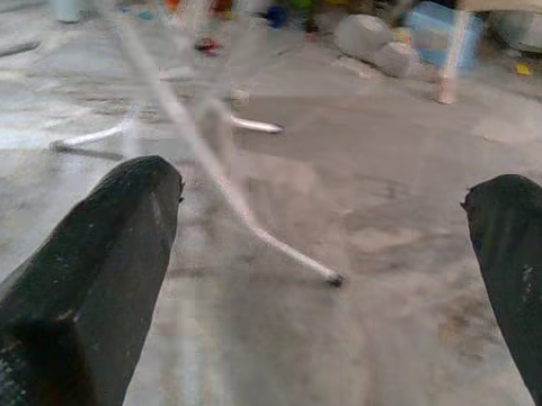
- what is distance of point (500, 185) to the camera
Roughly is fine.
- ~0.09 metres
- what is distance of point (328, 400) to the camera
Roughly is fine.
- ~0.84 metres
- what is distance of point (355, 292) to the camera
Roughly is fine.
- ~1.00 metres
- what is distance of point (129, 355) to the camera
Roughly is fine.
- ~0.08 metres
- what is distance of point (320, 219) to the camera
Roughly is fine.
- ~1.14 metres
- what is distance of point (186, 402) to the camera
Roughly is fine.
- ~0.82 metres
